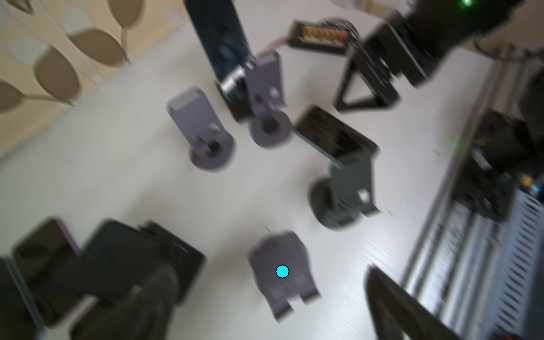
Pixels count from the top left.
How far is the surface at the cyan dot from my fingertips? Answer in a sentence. It's 130 millimeters.
